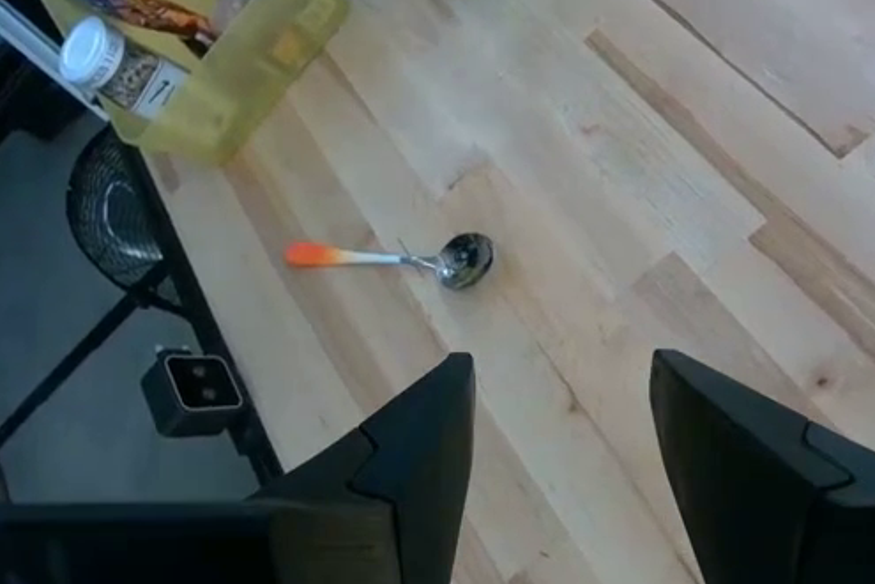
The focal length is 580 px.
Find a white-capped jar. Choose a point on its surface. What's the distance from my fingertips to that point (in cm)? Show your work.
Where the fingertips would meet: at (574, 384), depth ≈ 10.9 cm
White-capped jar: at (108, 64), depth ≈ 35.9 cm
Ahead = object depth - fingertip depth = 35.9 - 10.9 = 25.0 cm
Right of the fingertips ≈ -26.7 cm
Down from the fingertips ≈ -15.7 cm
Distance = √(ahead² + right² + down²) = √(25.0² + (-26.7)² + (-15.7)²) = 39.8 cm
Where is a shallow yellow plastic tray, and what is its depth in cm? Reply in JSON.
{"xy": [294, 15], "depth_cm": 39.8}
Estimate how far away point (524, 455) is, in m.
0.311
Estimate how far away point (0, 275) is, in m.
2.083
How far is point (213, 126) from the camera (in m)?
0.421
